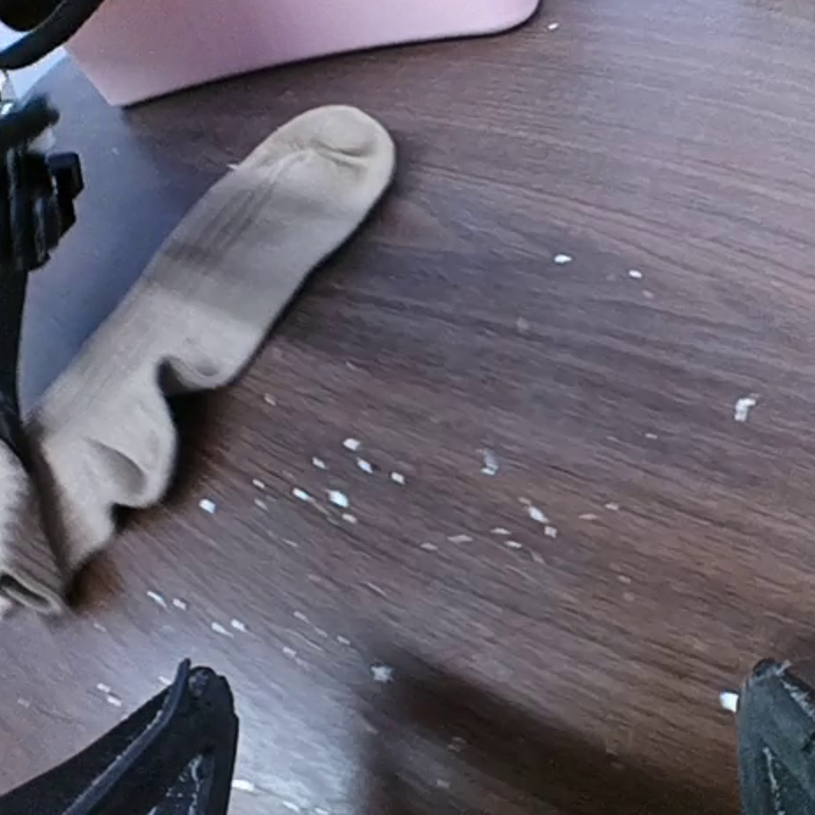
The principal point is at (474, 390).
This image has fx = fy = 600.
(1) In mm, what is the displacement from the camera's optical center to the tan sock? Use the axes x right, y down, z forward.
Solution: (-96, -22, 186)
